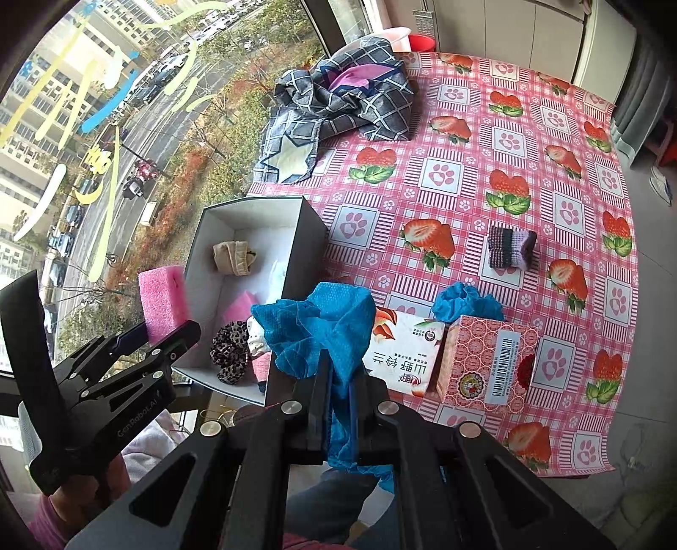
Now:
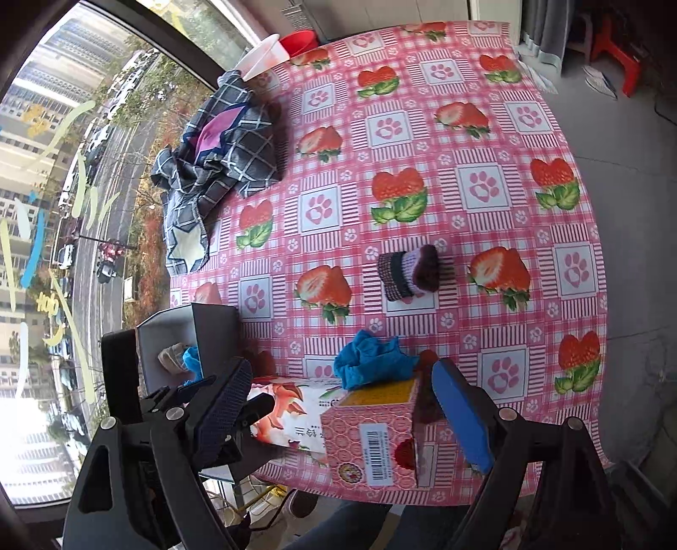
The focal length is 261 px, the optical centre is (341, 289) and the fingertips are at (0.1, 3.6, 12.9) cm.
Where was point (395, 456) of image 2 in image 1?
[518, 370]
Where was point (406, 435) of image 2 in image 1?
[531, 349]
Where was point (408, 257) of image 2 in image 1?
[517, 234]
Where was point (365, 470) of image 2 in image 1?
[488, 382]
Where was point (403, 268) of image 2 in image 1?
[512, 240]
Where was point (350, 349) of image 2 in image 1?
[454, 289]
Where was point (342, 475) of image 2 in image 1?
[461, 387]
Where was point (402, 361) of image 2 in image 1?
[499, 311]
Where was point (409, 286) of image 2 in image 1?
[512, 257]
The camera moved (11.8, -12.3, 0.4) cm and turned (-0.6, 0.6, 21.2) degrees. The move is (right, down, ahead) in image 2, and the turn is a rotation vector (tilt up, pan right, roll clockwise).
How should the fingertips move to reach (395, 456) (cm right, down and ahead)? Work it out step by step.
Same point in image 1: (518, 370)
Lens distortion: too large to triangulate
Estimated depth ≈ 17.1 cm
Right of the camera ≈ 4.3 cm
Down from the camera ≈ 13.1 cm
From the fingertips = (right, down, depth) − fingertips = (4.3, 13.1, 17.1) − (0.1, 3.6, 12.9) = (4.2, 9.5, 4.2) cm
Is that point where the fingertips would close? no
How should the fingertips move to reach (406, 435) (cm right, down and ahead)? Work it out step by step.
Same point in image 1: (531, 349)
Lens distortion: too large to triangulate
Estimated depth ≈ 17.1 cm
Right of the camera ≈ 4.9 cm
Down from the camera ≈ 11.0 cm
From the fingertips = (right, down, depth) − fingertips = (4.9, 11.0, 17.1) − (0.1, 3.6, 12.9) = (4.8, 7.4, 4.2) cm
Is that point where the fingertips would close? no
